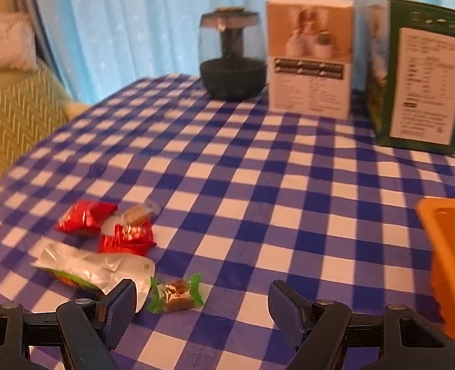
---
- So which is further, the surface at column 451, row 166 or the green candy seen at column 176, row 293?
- the surface at column 451, row 166
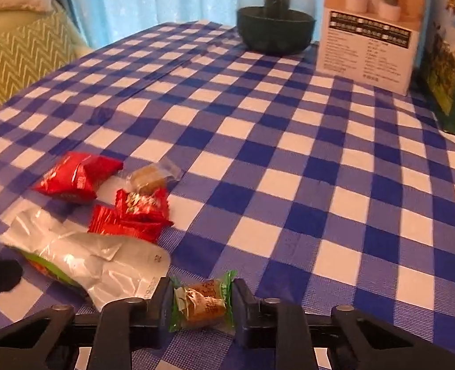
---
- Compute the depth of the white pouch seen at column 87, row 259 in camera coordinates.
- 6.6 in
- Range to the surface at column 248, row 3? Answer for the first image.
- 29.6 in
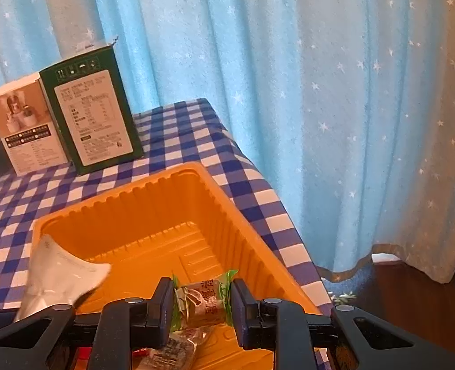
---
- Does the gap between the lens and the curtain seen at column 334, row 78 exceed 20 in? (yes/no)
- yes
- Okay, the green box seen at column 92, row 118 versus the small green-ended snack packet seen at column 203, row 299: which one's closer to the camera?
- the small green-ended snack packet
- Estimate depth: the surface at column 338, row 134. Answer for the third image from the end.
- 18.1 in
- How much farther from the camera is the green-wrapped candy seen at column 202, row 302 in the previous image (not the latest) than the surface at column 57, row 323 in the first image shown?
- 2.3 in
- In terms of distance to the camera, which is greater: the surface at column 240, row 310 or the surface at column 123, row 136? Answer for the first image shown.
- the surface at column 123, row 136
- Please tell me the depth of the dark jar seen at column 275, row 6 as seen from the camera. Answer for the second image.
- 17.8 in
